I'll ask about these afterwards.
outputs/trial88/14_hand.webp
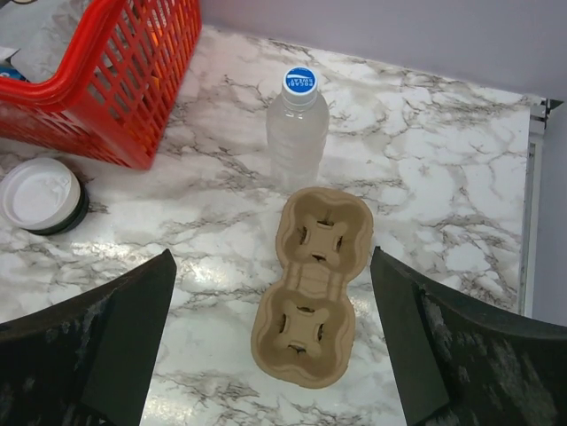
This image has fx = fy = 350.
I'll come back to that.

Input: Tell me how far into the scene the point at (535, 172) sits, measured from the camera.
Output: Around 50 centimeters.
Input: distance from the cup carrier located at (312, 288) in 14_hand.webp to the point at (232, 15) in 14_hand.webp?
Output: Around 43 centimeters.
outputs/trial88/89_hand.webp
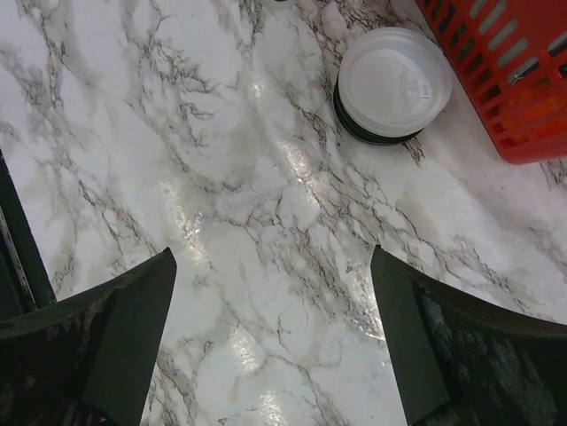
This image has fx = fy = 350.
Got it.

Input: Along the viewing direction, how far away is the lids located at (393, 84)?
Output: Around 30 centimeters.
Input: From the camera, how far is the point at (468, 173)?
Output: Around 32 centimeters.
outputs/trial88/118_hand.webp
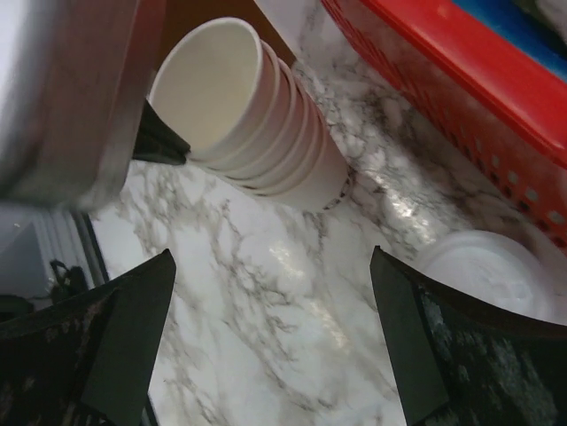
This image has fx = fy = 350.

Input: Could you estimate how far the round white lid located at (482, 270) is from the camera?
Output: Around 26 centimeters.
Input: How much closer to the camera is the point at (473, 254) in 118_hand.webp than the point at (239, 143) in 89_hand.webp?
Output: 8 centimeters.
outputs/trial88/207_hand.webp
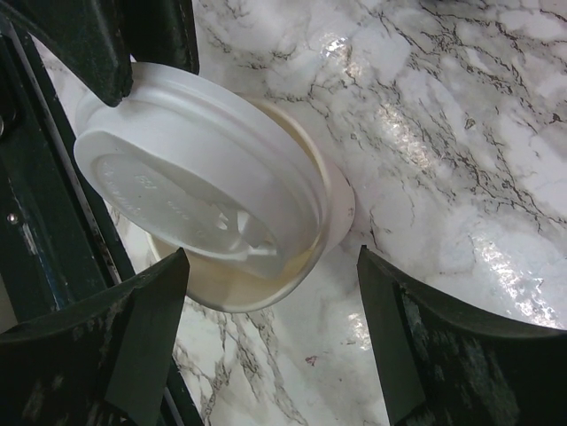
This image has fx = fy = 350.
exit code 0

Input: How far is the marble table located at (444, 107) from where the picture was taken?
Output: Around 21 centimeters.
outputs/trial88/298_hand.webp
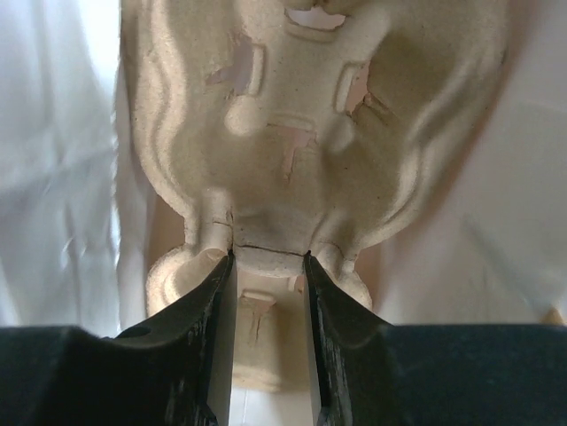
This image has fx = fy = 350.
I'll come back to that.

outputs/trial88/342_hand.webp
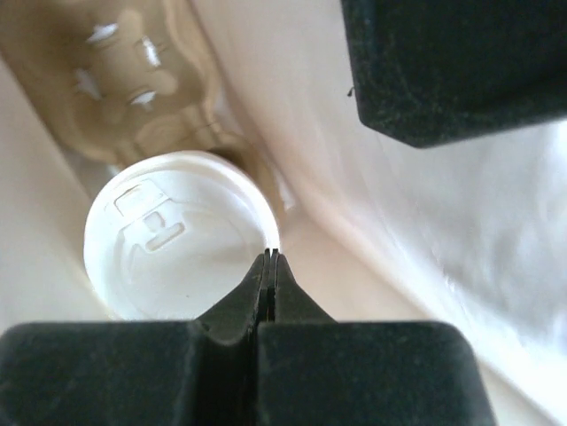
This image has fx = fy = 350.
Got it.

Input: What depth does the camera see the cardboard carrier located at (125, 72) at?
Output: Around 25 centimeters.
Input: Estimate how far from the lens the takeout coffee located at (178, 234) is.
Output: Around 17 centimeters.
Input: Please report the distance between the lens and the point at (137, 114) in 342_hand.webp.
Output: Around 27 centimeters.
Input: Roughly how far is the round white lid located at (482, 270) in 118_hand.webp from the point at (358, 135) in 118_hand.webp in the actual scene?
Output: Around 18 centimeters.
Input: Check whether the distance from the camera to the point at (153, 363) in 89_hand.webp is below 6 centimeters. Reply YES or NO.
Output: NO.
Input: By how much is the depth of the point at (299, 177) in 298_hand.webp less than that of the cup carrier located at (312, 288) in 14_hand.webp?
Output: 25 centimeters.
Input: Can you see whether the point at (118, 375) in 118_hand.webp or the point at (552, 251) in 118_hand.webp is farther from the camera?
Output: The point at (552, 251) in 118_hand.webp.
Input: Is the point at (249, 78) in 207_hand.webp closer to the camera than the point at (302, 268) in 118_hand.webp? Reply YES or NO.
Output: YES.
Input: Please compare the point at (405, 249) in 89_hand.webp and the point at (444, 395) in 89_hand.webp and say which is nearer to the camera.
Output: The point at (444, 395) in 89_hand.webp.
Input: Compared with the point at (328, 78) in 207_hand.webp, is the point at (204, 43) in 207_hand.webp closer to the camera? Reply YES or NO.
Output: NO.
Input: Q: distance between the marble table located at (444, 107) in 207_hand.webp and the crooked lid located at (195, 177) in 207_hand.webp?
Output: Around 18 centimeters.
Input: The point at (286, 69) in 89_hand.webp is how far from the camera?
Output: Around 34 centimeters.
